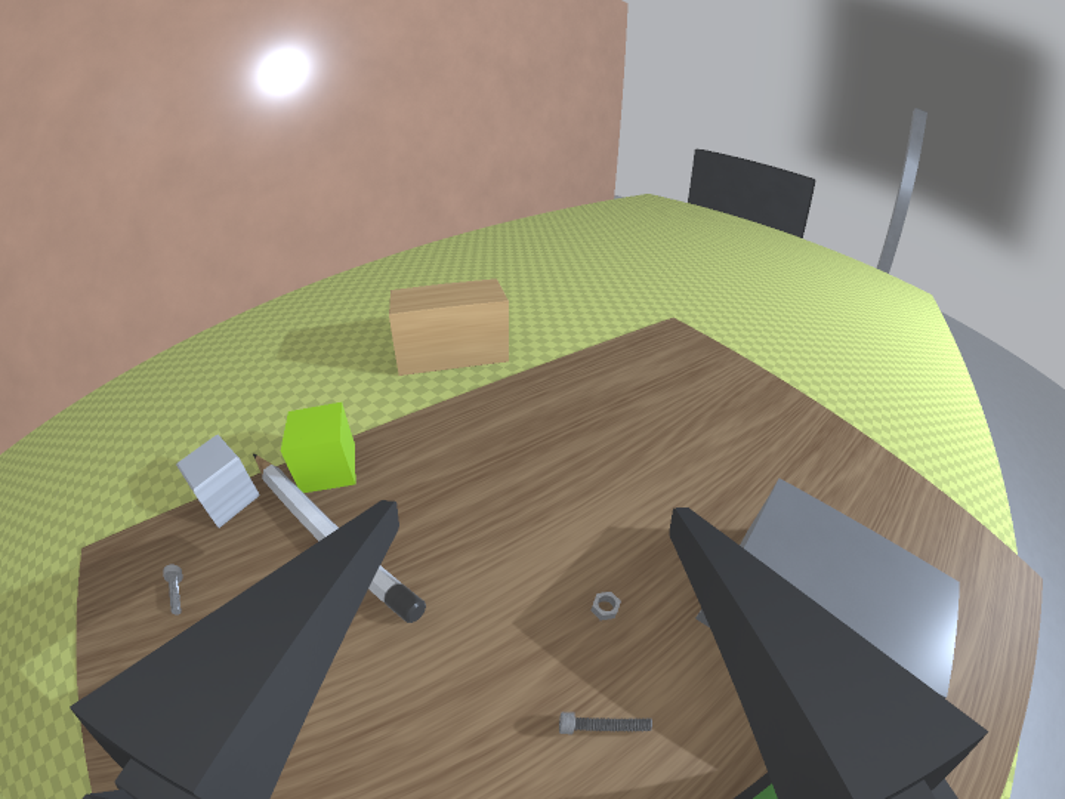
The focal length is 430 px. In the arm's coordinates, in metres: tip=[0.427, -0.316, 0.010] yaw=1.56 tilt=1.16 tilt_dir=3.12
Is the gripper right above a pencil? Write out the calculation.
Pencil: pixel (323, 527)
Spot straight below the gripper: (530, 599)
Error right in the image ≈ -0.088 m
Error up in the image ≈ 0.019 m
Image right, in the arm's axes = (cos(yaw), sin(yaw)) = (cos(1.56), sin(1.56)) = (0.011, 1.000)
Image up, in the arm's axes = (-sin(yaw), cos(yaw)) = (-1.000, 0.011)
Move = error right · image right + error up · image up = -0.088 · (0.011, 1.000) + 0.019 · (-1.000, 0.011) = (-0.020, -0.088) m
Target = tip + move = (0.427, -0.316) + (-0.020, -0.088) = (0.407, -0.404) m
Length of the move = √((-0.020)² + (-0.088)²) = 0.090 m
Lined up (within 0.02 m)? 0.090 ≥ 0.02, so no
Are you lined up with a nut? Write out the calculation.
Nut: pixel (611, 601)
Spot straight below the gripper: (530, 599)
Error right in the image ≈ 0.031 m
Error up in the image ≈ -0.002 m
Image right, in the arm's axes = (cos(yaw), sin(yaw)) = (cos(1.56), sin(1.56)) = (0.011, 1.000)
Image up, in the arm's axes = (-sin(yaw), cos(yaw)) = (-1.000, 0.011)
Move = error right · image right + error up · image up = 0.031 · (0.011, 1.000) + (-0.002) · (-1.000, 0.011) = (0.002, 0.031) m
Target = tip + move = (0.427, -0.316) + (0.002, 0.031) = (0.429, -0.285) m
Length of the move = √(0.002² + 0.031²) = 0.031 m
Lined up (within 0.02 m)? 0.031 ≥ 0.02, so no
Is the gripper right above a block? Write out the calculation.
Block: pixel (320, 447)
Spot straight below the gripper: (530, 599)
Error right in the image ≈ -0.097 m
Error up in the image ≈ 0.050 m
Image right, in the arm's axes = (cos(yaw), sin(yaw)) = (cos(1.56), sin(1.56)) = (0.011, 1.000)
Image up, in the arm's axes = (-sin(yaw), cos(yaw)) = (-1.000, 0.011)
Move = error right · image right + error up · image up = -0.097 · (0.011, 1.000) + 0.050 · (-1.000, 0.011) = (-0.051, -0.096) m
Target = tip + move = (0.427, -0.316) + (-0.051, -0.096) = (0.376, -0.412) m
Length of the move = √((-0.051)² + (-0.096)²) = 0.109 m
Lined up (within 0.02 m)? 0.109 ≥ 0.02, so no
